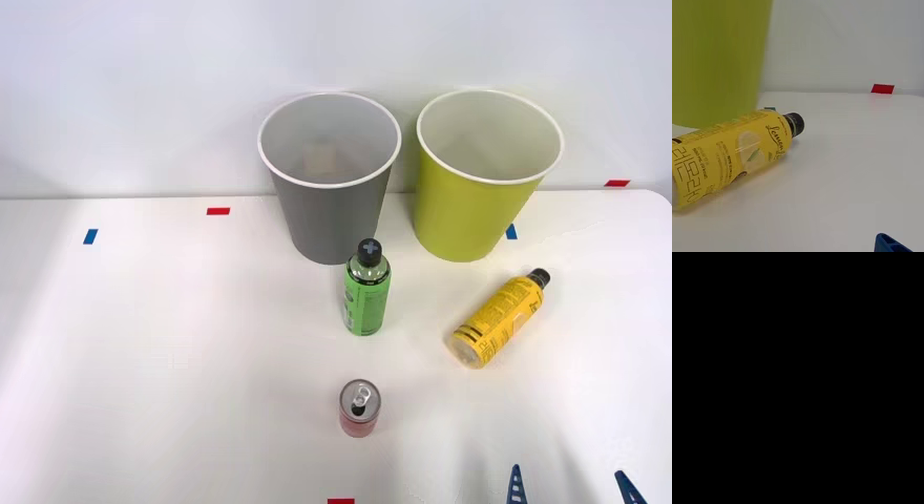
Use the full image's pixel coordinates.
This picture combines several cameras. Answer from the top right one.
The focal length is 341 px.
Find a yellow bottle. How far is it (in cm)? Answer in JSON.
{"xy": [720, 159], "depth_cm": 31.9}
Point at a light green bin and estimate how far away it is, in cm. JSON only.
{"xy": [706, 31], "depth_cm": 41.4}
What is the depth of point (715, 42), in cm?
42.5
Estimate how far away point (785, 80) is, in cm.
64.5
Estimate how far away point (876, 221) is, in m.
0.326
